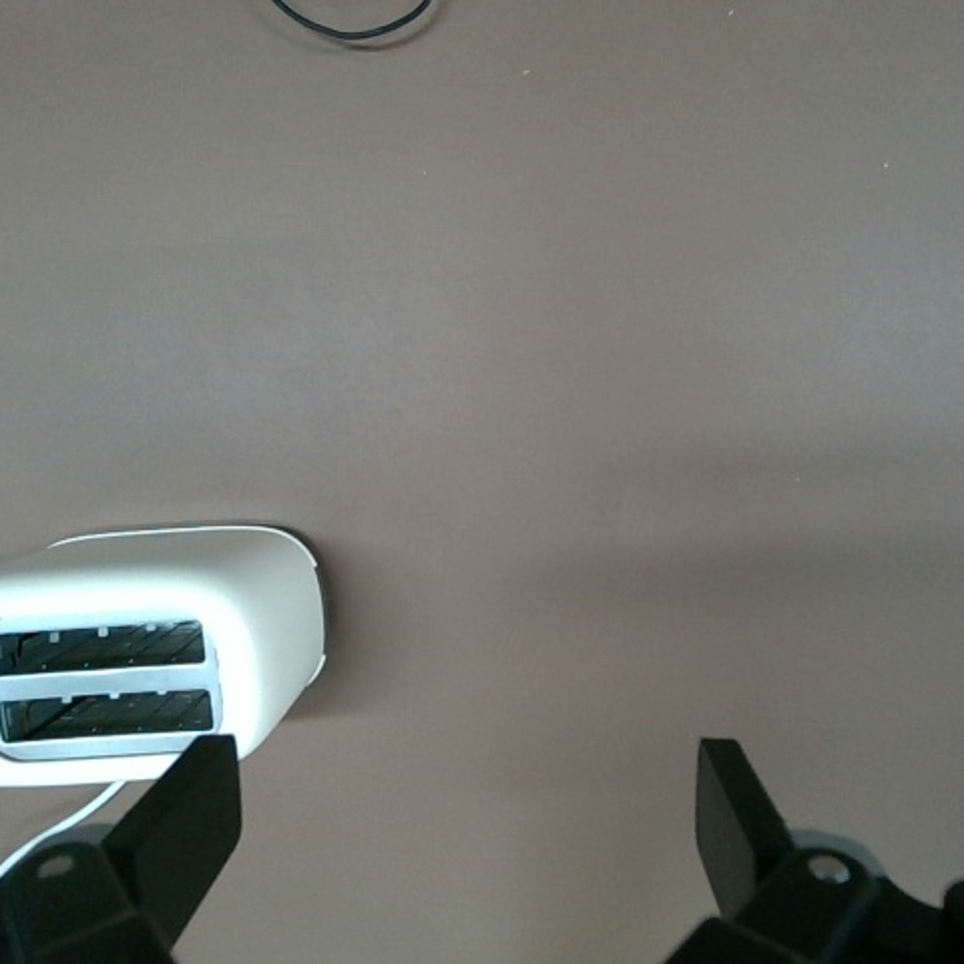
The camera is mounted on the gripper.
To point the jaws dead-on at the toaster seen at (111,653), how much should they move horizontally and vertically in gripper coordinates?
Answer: left: 23.8 cm / down: 6.5 cm
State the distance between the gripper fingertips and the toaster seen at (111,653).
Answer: roughly 39.3 cm
